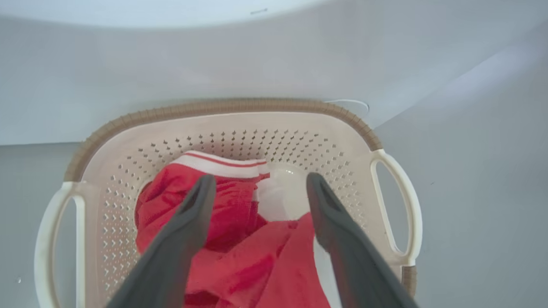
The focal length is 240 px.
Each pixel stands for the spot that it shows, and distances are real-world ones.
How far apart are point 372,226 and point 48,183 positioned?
383mm

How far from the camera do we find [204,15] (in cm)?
13.3

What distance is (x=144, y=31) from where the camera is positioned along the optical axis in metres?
0.134

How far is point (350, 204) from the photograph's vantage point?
0.252m

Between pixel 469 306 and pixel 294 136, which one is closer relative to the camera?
pixel 294 136

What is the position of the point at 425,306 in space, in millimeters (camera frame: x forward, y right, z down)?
(370, 230, 232)

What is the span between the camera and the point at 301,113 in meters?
0.239

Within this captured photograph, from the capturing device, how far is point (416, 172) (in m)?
0.433

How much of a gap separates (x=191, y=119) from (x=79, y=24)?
10.7cm

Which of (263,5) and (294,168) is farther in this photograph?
(294,168)

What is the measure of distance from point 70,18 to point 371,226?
276 millimetres

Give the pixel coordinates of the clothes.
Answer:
[241, 248]

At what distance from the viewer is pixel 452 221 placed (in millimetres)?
426

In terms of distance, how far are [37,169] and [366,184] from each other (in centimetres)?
39.4

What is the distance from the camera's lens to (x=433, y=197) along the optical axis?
427mm

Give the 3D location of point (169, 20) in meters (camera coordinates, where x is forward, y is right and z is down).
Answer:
(0.133, -0.062, -0.080)

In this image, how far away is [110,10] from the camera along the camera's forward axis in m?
0.125

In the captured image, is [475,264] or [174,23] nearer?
[174,23]
